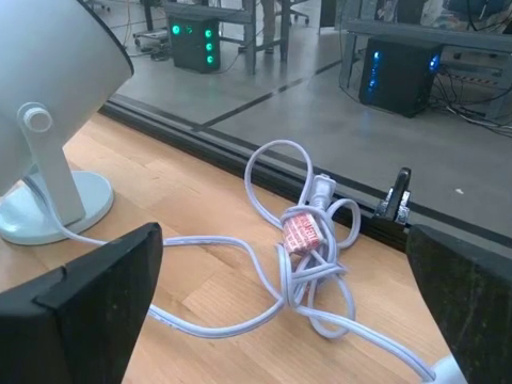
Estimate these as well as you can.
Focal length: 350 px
the move, not forward, that aims the claw at the white lamp at [30, 64] in inches? Reply in plain English.
Answer:
Lining the jaws up with the white lamp at [30, 64] requires a translation of 6in to the left and 2in up.
What's the approach distance from the fingertips to the white lamp at [30, 64] in inches? Reply in plain English.
Answer:
Counting only the direction the gripper points, the white lamp at [30, 64] is ahead of the jaw tips by 6in.
